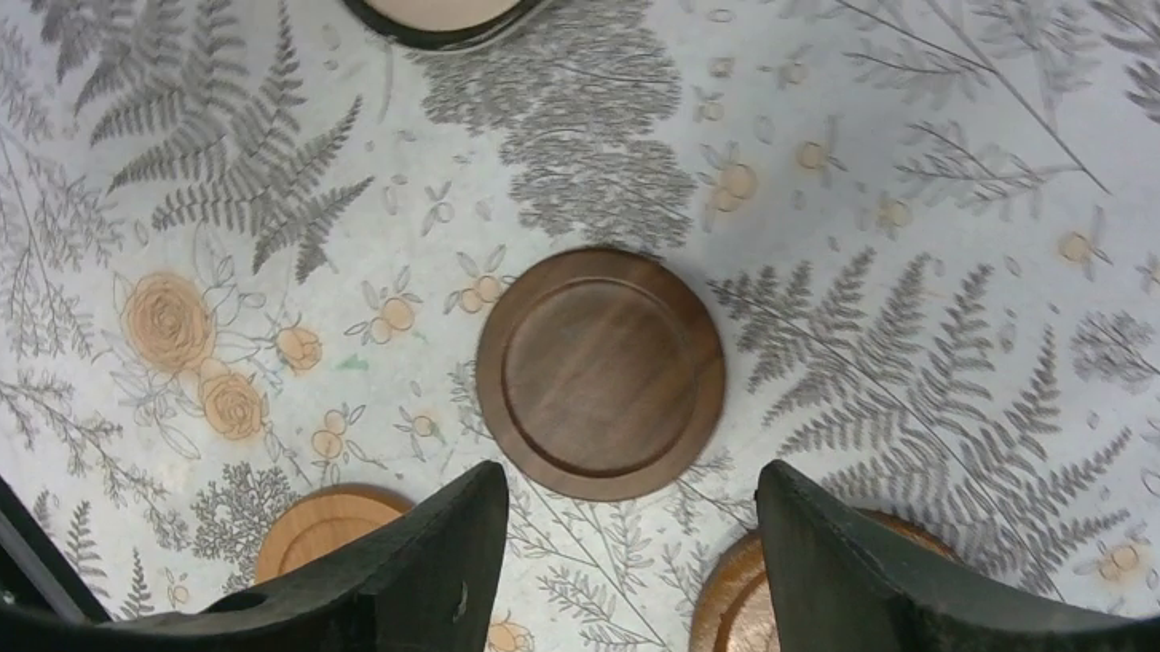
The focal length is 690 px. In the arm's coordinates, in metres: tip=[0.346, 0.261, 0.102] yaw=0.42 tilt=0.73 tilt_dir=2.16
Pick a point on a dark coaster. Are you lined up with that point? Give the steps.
Dark coaster: at (597, 343)
Where the gripper would land if lowered straight down: (674, 401)
Gap right in the picture: about -0.027 m
Gap up in the picture: about 0.020 m
Picture right, in the arm's axes = (cos(yaw), sin(yaw)) = (cos(0.42), sin(0.42)) = (0.913, 0.408)
Picture up, in the arm's axes = (-sin(yaw), cos(yaw)) = (-0.408, 0.913)
Move = gap right * picture right + gap up * picture up = -0.027 * (0.913, 0.408) + 0.020 * (-0.408, 0.913) = (-0.033, 0.007) m
Target = tip + move = (0.346, 0.261) + (-0.033, 0.007) = (0.313, 0.268) m
Distance to move = sqrt((-0.033)^2 + 0.007^2) = 0.034 m
Lined up (within 0.02 m)? 0.034 >= 0.02, so no
